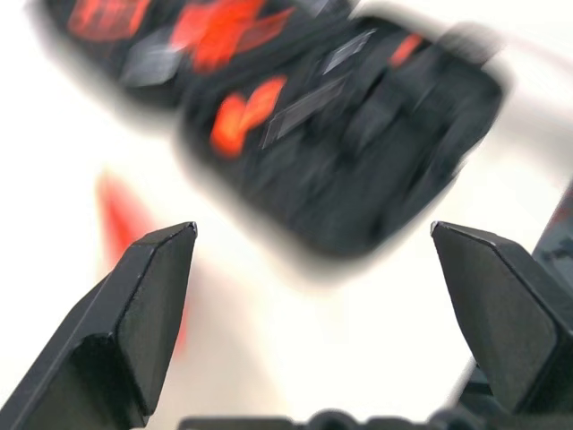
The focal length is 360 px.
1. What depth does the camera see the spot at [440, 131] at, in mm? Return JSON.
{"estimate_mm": 223}
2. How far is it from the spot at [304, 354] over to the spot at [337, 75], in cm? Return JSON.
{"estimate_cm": 18.1}
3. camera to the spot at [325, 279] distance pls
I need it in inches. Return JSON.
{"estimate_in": 7.0}
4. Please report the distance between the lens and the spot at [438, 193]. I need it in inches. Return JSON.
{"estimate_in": 8.2}
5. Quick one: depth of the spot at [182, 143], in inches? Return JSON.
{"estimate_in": 8.1}
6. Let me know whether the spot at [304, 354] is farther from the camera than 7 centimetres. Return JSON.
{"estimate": true}
